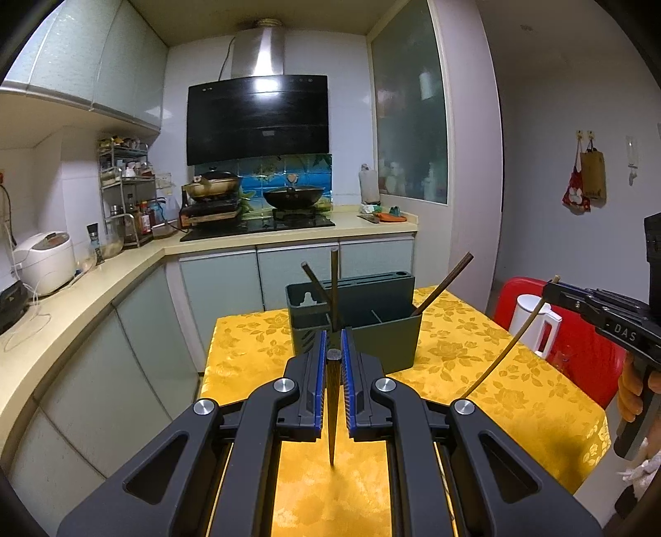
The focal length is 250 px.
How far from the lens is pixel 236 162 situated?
1392 mm

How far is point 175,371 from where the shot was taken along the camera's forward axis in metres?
0.94

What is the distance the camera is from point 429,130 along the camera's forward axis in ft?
3.08

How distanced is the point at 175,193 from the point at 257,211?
0.56 meters

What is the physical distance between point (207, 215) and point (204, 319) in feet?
1.63

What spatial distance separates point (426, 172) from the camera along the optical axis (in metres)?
1.04

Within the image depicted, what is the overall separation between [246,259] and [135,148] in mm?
1002

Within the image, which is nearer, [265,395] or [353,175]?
[265,395]

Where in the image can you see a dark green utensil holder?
(372,322)

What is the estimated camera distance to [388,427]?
6.6 centimetres

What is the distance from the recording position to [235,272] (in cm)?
107.0

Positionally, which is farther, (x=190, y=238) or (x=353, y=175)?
(x=353, y=175)

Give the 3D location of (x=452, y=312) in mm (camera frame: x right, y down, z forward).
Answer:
(316, 98, 603)

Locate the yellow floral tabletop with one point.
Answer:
[475, 355]

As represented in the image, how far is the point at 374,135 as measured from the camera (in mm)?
1509

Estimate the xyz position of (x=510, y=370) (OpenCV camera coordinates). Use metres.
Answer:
(0.350, 0.186, 0.378)

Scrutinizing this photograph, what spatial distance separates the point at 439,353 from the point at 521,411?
21.3 centimetres

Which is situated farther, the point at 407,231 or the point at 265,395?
the point at 407,231

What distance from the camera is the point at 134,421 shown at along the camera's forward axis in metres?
0.51
